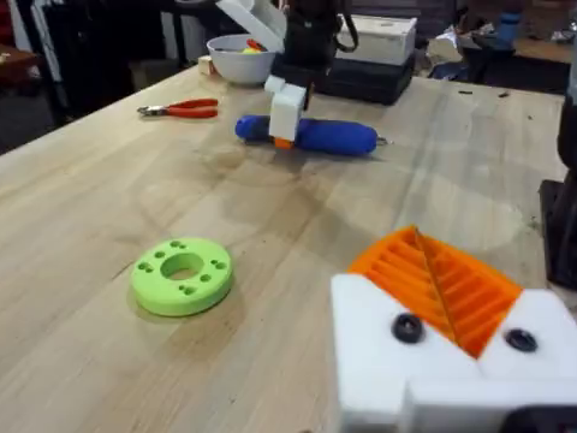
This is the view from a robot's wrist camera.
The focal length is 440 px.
1. Is distance camera to the spot at (165, 348) smaller than 0.6 m?
Yes.
2. Measure how far the spot at (524, 39) and the spot at (164, 322) are from each other. Answer in m.
1.973 m.
3. What's the camera depth reading for the spot at (119, 339) (m)?
0.358 m.
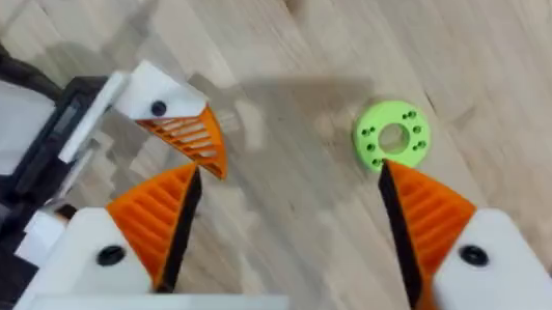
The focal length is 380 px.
4. Is distance camera to the spot at (325, 185) smaller than 0.2 m?
No.
5. Measure how far the spot at (193, 40) and the spot at (268, 261) are from each other. Answer in m.
0.283 m.
6. What's the camera depth reading for the spot at (193, 40) (m)?
0.430 m.
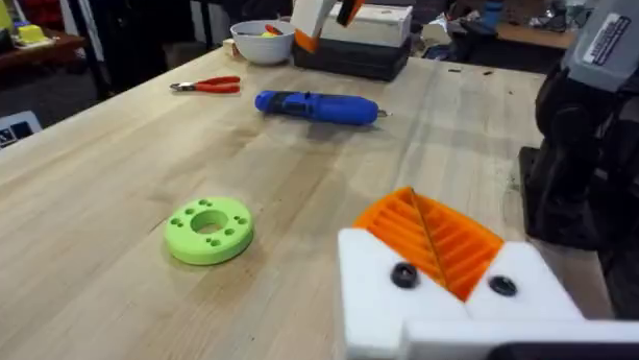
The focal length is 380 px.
7. Is distance camera to the spot at (365, 29) smaller than 0.4 m?
No.
8. Measure how far the spot at (365, 29) and the spot at (183, 271) are from each other. Answer in m.
0.629 m.
9. What's the camera depth reading for the spot at (373, 122) (m)?
0.634 m.
